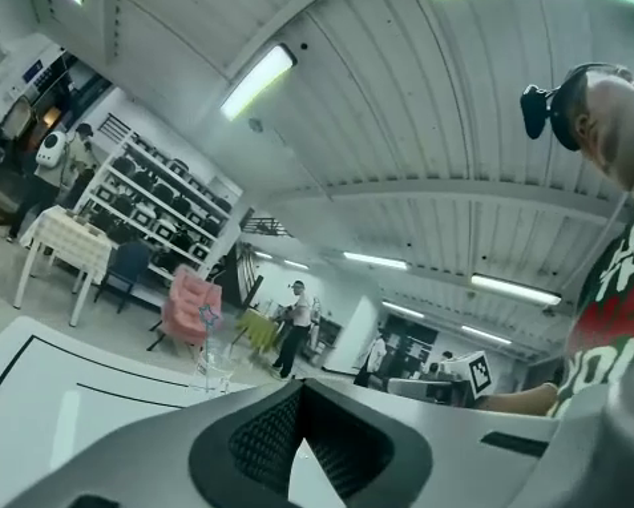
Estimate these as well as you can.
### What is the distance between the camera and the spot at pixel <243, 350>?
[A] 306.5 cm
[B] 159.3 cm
A

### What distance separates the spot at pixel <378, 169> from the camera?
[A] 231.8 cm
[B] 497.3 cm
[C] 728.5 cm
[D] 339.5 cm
A

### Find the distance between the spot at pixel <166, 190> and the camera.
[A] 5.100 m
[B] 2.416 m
B

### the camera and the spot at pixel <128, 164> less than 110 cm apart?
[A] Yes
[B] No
B

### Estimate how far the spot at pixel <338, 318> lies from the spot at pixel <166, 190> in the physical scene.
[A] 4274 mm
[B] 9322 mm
A

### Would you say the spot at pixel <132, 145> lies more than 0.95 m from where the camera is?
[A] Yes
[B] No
A

